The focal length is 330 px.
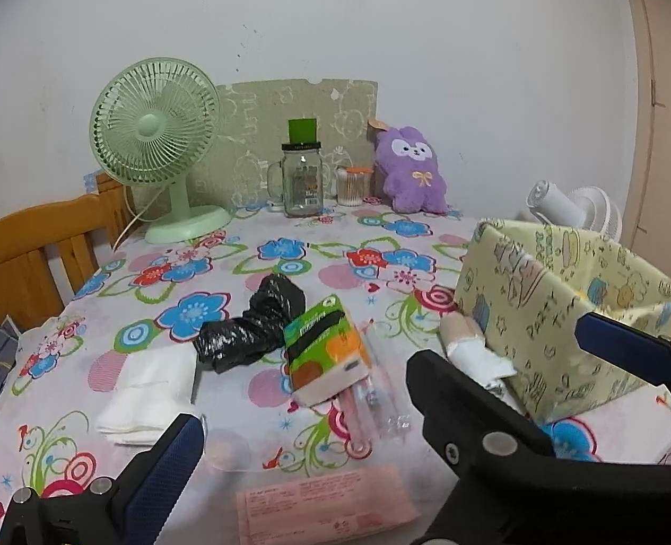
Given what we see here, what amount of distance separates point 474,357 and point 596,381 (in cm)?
9.8

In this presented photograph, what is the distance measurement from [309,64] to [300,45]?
53 mm

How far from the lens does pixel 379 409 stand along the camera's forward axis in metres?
0.183

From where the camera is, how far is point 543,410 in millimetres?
172

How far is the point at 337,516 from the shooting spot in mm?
128

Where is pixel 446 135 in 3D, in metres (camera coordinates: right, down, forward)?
(0.269, -0.348, 0.730)

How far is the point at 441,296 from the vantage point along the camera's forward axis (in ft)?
1.126

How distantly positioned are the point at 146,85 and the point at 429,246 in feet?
1.624

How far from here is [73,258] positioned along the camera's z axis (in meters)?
0.608

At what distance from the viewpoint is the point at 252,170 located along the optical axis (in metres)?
0.682

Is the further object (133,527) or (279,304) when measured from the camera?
(279,304)

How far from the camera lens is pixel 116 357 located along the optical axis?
9.86 inches

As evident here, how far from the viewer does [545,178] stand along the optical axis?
0.828 m

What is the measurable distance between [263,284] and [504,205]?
816 millimetres

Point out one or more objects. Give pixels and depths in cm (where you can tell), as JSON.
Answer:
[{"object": "clear plastic sleeve", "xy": [376, 410]}, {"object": "green-and-orange tissue pack", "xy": [329, 357], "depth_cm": 20.0}, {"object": "flat pink pack", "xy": [323, 510], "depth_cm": 13.1}, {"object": "wooden headboard", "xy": [16, 266]}, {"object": "folded white cloth", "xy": [148, 394], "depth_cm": 18.1}, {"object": "green fan", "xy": [159, 139], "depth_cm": 41.1}]

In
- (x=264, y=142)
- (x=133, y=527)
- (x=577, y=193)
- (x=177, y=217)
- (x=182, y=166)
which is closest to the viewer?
(x=133, y=527)

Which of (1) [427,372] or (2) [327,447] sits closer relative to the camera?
(1) [427,372]

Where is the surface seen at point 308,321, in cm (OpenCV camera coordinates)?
(-2.0, 3.6, 24.2)
